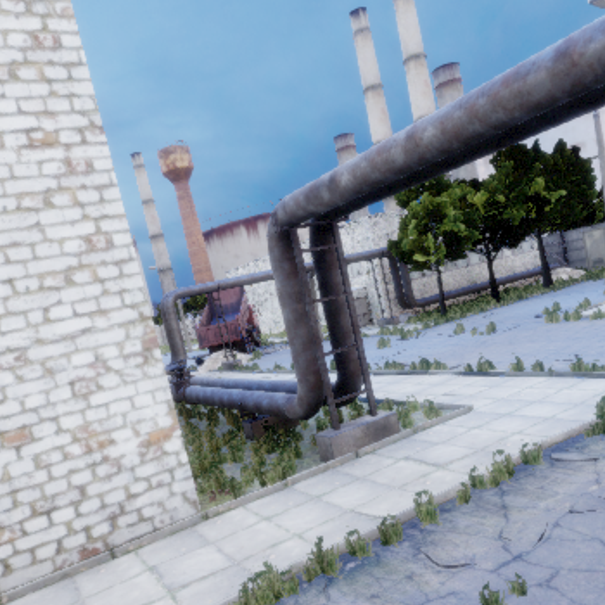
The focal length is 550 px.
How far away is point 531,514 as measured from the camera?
7115mm

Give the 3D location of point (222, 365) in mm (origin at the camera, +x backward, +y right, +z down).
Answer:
(-33252, -4937, 3986)

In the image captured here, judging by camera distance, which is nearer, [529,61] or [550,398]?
[529,61]

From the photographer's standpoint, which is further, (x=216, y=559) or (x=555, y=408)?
(x=555, y=408)

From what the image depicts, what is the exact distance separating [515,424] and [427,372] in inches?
278

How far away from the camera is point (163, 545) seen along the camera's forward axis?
8553mm

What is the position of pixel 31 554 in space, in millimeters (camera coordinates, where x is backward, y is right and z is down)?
(-8255, -4332, 4033)

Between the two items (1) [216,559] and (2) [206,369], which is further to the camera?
(2) [206,369]

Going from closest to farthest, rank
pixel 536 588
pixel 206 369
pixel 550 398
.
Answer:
pixel 536 588 → pixel 550 398 → pixel 206 369

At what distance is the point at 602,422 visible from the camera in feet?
31.3

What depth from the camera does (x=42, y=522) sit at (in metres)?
8.39

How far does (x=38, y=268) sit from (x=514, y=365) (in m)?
12.4

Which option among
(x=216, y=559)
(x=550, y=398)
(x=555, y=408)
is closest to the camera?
(x=216, y=559)

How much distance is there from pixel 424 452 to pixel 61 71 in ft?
30.1

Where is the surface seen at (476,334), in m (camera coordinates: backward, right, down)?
(-24.86, 7.66, 1.56)

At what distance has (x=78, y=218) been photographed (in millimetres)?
9285

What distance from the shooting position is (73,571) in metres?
8.08

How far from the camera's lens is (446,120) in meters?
7.19

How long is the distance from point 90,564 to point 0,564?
1.36 m

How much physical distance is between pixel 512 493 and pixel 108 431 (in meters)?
6.49

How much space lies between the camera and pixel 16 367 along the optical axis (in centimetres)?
851

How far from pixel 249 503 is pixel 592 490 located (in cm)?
549

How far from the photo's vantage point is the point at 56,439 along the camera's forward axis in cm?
866
